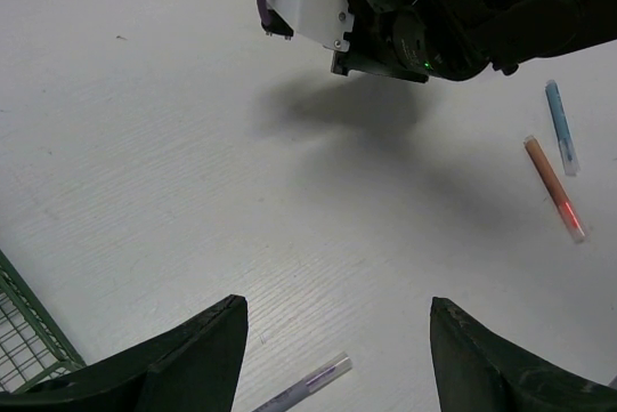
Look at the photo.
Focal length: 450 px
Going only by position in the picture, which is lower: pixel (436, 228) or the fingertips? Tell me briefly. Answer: In the picture, the fingertips appear lower than pixel (436, 228).
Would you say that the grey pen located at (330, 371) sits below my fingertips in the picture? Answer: Yes.
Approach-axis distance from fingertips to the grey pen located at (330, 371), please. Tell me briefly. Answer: Approximately 7 centimeters.
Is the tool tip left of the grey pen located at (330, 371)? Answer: no
